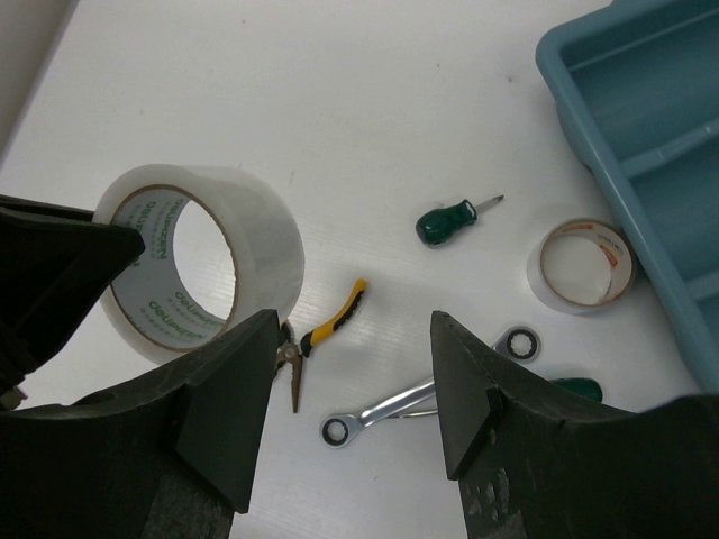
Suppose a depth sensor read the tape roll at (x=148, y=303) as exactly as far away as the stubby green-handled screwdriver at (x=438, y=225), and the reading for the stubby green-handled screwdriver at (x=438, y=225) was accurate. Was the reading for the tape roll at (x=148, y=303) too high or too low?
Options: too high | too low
too high
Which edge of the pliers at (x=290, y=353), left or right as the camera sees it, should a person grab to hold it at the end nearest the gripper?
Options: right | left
right
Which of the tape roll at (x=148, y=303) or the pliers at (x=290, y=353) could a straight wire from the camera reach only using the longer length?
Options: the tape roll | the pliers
the pliers
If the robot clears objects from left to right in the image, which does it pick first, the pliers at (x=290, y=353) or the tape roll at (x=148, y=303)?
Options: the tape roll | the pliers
the tape roll
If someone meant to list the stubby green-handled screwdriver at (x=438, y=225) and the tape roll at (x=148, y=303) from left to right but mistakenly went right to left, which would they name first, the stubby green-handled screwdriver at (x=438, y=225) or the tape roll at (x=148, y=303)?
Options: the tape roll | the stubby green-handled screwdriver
the stubby green-handled screwdriver
